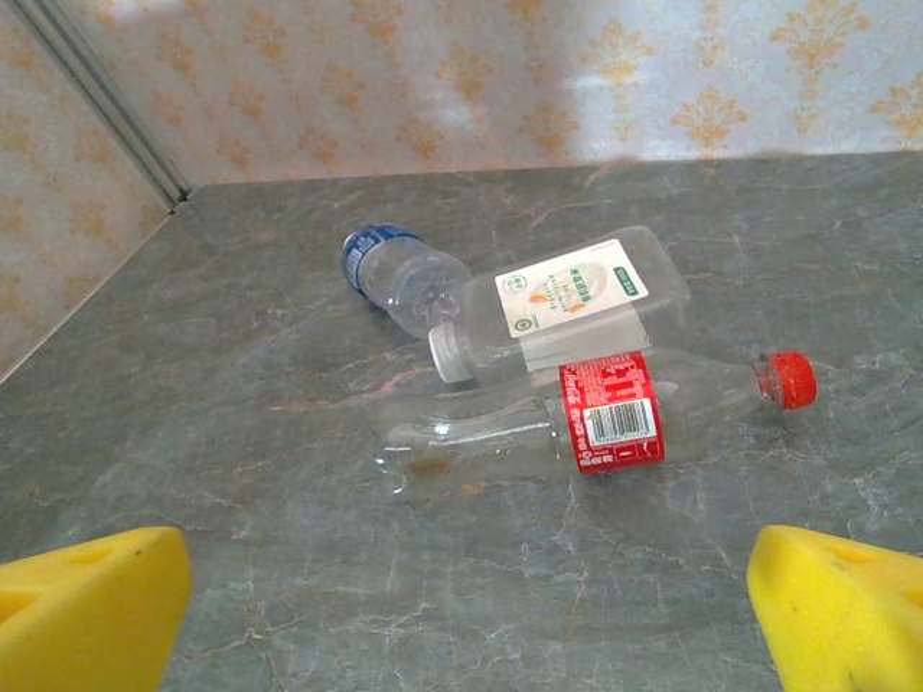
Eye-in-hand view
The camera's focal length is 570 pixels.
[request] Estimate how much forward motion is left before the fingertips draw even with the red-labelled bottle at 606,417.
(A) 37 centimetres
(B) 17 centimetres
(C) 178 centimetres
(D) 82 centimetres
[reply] (B) 17 centimetres
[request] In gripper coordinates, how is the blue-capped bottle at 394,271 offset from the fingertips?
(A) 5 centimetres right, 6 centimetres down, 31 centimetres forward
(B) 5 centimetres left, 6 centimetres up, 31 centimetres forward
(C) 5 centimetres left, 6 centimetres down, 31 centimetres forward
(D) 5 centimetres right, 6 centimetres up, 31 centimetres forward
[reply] (C) 5 centimetres left, 6 centimetres down, 31 centimetres forward
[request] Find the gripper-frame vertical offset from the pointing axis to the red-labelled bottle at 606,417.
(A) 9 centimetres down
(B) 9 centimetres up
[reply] (A) 9 centimetres down
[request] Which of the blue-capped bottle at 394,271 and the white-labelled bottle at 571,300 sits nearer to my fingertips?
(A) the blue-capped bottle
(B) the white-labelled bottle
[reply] (B) the white-labelled bottle
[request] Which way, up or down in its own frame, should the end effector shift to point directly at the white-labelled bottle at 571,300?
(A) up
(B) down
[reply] (B) down
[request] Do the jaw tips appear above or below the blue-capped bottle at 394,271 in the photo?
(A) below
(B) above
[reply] (A) below
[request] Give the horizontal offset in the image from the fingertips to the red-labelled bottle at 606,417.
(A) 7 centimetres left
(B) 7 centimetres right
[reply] (B) 7 centimetres right
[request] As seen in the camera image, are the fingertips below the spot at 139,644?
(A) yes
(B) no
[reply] (B) no
